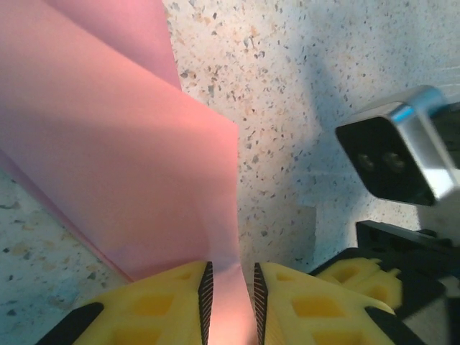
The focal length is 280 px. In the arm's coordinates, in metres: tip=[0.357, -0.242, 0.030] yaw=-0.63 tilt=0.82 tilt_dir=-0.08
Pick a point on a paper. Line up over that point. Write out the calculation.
Paper: at (108, 158)
Where the gripper would land: (200, 258)
Gap right in the picture ≈ -0.033 m
Gap up in the picture ≈ 0.039 m
Picture right, in the arm's axes = (cos(yaw), sin(yaw)) = (cos(-0.63), sin(-0.63)) = (0.808, -0.589)
Picture up, in the arm's axes = (-sin(yaw), cos(yaw)) = (0.589, 0.808)
Move = gap right × picture right + gap up × picture up = -0.033 × (0.808, -0.589) + 0.039 × (0.589, 0.808) = (-0.004, 0.051) m
Goal = tip + move = (0.357, -0.242) + (-0.004, 0.051) = (0.353, -0.191) m
Length of the move = √((-0.004)² + 0.051²) = 0.051 m
Lined up before the move (within 0.02 m)? 0.051 ≥ 0.02, so no
